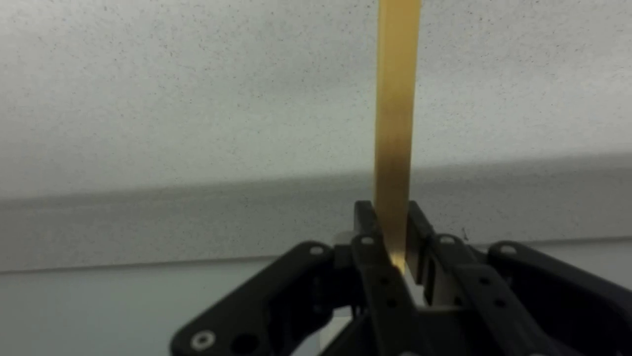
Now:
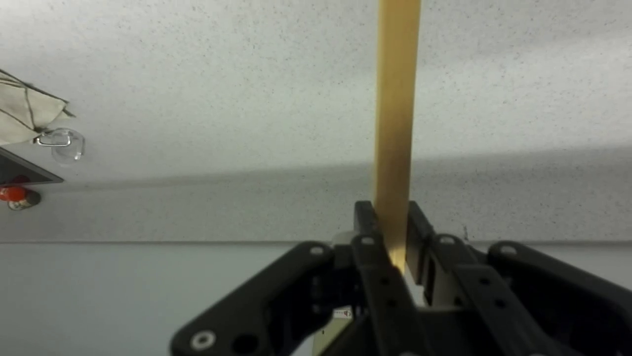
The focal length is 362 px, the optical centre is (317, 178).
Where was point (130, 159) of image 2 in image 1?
[20, 175]
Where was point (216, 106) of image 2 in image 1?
[128, 116]
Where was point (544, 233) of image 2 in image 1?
hidden
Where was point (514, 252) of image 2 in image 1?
on the gripper
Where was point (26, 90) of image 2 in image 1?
out of view
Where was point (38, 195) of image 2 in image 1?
out of view
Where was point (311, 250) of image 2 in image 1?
on the gripper
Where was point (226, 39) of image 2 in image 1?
[142, 45]
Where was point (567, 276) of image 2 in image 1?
on the gripper
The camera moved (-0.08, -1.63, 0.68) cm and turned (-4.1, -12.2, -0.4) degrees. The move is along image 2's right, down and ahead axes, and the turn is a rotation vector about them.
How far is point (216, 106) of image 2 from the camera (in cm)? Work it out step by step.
In image 1: (128, 116)
Lens distortion: small
Without the rotation = (128, 116) rotated by (4.1, 12.2, 0.4) degrees = (216, 94)
Shift in y = 94 - 106 = -12 px
Pixels from centre = 94 - 178 = -84 px
Depth = (focal length · move down - pixels from centre · move ahead) / shift = (362 · (-1.63) - (-84) · 0.68) / (-12) = (-590.06 - (-57.12)) / (-12) = -532.94 / (-12) = 44.4 cm
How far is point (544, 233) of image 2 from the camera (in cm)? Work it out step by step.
In image 1: hidden, so can't triangulate
Depth ≈ 42.9 cm
